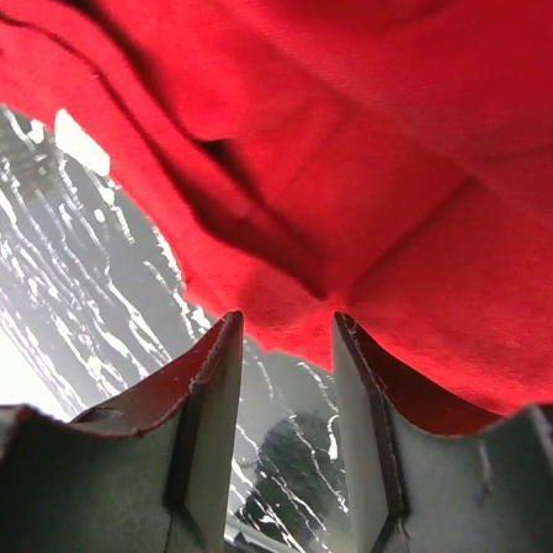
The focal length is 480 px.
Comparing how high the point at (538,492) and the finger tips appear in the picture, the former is lower.
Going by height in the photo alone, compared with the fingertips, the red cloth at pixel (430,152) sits higher.
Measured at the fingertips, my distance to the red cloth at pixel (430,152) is 0.069 m.
